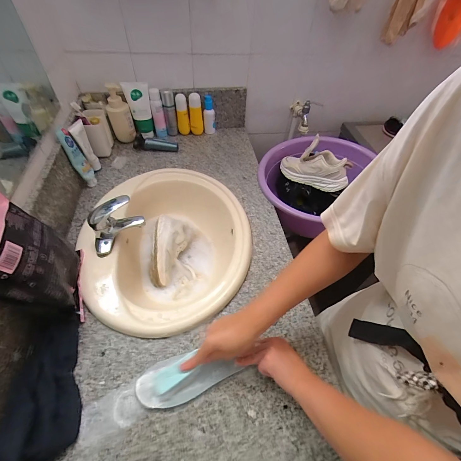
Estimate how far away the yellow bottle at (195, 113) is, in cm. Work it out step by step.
Edges: (193, 92), (197, 135)
Real size parallel to the image plane ~ 16.8 cm
Apparent size = sqrt((197 - 193)**2 + (135 - 92)**2) = 43 px
Focal length ~ 250 px
Depth = focal length * real size / apparent size = 250 * 16.8 / 43 = 97.7 cm
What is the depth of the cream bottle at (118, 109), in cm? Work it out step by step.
Edges: (109, 83), (128, 143)
Real size parallel to the image plane ~ 22.3 cm
Apparent size = sqrt((128 - 109)**2 + (143 - 83)**2) = 63 px
Depth = focal length * real size / apparent size = 250 * 22.3 / 63 = 88.5 cm
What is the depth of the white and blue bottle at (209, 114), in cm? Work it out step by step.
Edges: (208, 94), (210, 134)
Real size parallel to the image plane ~ 15.8 cm
Apparent size = sqrt((210 - 208)**2 + (134 - 94)**2) = 40 px
Depth = focal length * real size / apparent size = 250 * 15.8 / 40 = 98.8 cm
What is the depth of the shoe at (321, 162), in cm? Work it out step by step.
Edges: (290, 155), (334, 192)
Real size parallel to the image plane ~ 19.7 cm
Apparent size = sqrt((334 - 290)**2 + (192 - 155)**2) = 57 px
Depth = focal length * real size / apparent size = 250 * 19.7 / 57 = 86.4 cm
